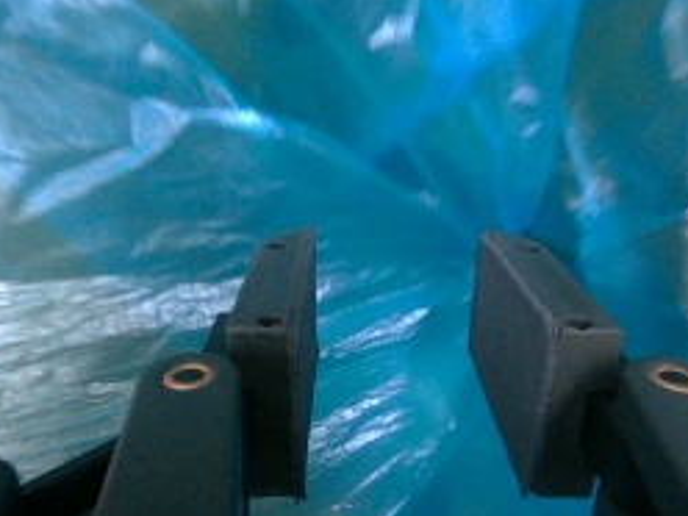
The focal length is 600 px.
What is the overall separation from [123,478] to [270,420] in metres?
0.026

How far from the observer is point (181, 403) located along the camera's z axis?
0.065 meters

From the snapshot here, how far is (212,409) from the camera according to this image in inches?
2.52

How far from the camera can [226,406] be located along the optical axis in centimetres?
6.4

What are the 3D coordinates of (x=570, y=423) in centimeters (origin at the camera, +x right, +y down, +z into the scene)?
(2.9, 2.1, 7.6)

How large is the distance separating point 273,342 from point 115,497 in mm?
27

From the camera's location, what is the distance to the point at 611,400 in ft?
0.236

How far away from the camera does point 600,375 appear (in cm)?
7.4

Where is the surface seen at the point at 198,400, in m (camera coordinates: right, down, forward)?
(-0.016, 0.016, 0.065)

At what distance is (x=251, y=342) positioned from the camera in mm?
74

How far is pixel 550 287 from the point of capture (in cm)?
8.5

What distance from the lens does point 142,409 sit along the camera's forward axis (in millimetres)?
63

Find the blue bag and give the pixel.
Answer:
(170, 137)

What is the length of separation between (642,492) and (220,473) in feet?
0.147
